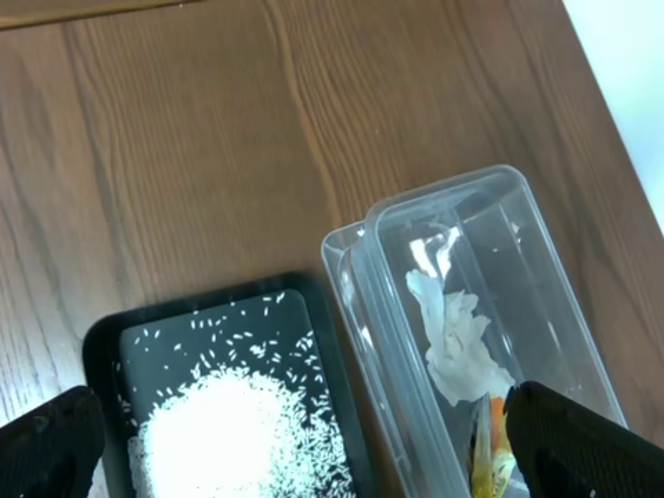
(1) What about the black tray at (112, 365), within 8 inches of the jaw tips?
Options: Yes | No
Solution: No
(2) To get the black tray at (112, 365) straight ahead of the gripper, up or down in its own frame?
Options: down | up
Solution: down
